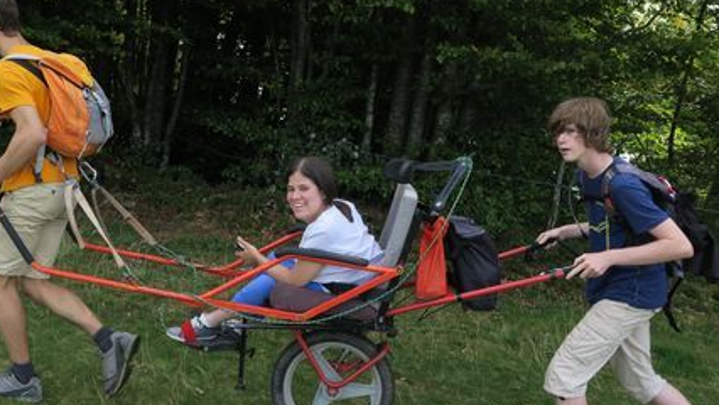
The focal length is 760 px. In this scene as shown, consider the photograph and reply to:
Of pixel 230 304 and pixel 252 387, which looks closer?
pixel 230 304

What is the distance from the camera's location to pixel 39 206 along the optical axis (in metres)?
3.53

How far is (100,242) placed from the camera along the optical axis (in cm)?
701

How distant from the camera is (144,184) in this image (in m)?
9.28

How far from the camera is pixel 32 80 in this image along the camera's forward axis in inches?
131

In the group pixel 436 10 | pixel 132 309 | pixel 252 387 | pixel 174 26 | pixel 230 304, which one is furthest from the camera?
pixel 174 26

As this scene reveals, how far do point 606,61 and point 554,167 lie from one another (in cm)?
152

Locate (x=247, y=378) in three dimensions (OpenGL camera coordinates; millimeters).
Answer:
(-665, -1043, -4478)

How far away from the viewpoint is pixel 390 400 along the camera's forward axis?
3683mm

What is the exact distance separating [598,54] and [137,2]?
18.1 feet

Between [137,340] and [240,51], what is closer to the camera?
[137,340]

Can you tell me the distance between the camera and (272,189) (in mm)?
9091

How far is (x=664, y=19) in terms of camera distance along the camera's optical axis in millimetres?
8918

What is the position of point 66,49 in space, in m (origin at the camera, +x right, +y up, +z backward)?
(-3.28, 1.71, -8.40)

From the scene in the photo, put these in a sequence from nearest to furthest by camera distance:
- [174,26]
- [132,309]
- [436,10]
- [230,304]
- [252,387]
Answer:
[230,304]
[252,387]
[132,309]
[436,10]
[174,26]

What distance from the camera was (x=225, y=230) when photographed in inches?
325

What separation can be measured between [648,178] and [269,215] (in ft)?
19.6

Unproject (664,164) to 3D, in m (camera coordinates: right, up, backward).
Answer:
(3.72, 0.46, -9.48)

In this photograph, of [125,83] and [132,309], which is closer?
[132,309]

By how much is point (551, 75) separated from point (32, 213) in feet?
17.8

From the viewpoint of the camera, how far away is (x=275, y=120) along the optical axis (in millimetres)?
9538

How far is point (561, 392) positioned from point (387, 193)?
5.14m

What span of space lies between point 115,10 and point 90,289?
420 centimetres
